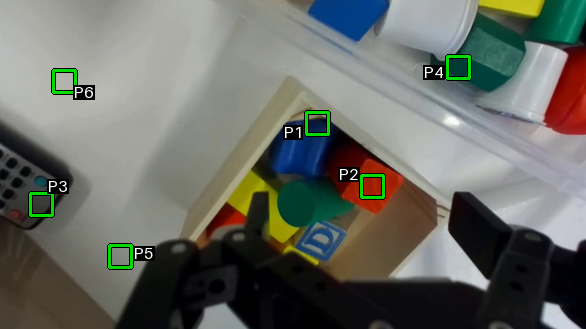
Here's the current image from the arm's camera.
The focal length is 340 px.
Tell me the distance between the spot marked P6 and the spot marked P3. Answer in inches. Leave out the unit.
3.2

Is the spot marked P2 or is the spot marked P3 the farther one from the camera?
spot marked P3

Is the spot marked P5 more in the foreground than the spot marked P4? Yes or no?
No.

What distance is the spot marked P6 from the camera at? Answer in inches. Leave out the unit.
8.3

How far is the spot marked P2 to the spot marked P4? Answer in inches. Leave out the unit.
4.2

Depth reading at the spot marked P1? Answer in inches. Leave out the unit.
7.6

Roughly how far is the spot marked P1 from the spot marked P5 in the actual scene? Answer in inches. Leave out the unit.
7.5

